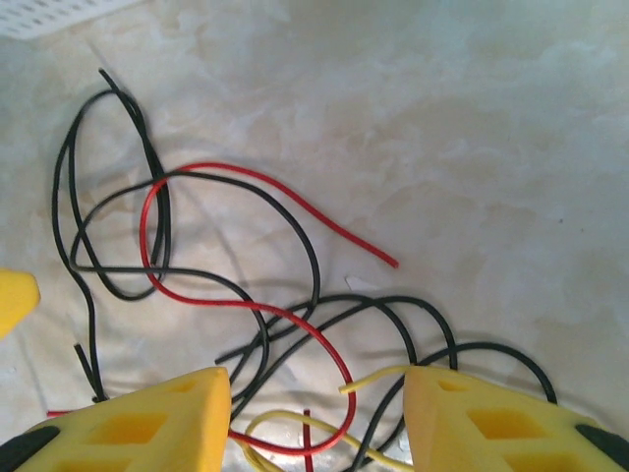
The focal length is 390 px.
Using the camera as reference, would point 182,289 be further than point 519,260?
Yes

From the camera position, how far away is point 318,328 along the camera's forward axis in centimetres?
18.1

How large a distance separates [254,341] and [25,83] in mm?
240

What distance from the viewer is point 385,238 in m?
0.177

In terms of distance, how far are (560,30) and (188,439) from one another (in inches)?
7.84

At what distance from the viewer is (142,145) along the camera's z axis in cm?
22.5

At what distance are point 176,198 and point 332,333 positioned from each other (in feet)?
0.373

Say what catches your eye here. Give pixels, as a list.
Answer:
- yellow cable (378,376)

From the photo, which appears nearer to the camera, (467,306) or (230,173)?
(467,306)

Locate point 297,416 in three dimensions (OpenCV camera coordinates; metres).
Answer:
(-0.008, 0.082, 0.179)

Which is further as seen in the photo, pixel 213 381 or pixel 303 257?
pixel 303 257

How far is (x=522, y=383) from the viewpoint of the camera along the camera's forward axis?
0.155 metres

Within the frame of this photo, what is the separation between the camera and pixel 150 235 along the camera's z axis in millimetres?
218

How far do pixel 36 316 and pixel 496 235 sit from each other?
10.55 inches

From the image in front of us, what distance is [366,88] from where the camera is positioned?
0.608 ft

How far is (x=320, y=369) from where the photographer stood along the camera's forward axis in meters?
0.181

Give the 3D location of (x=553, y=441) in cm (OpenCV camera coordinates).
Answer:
(3.8, 3.2, 6.0)

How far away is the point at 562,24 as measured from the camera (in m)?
0.161
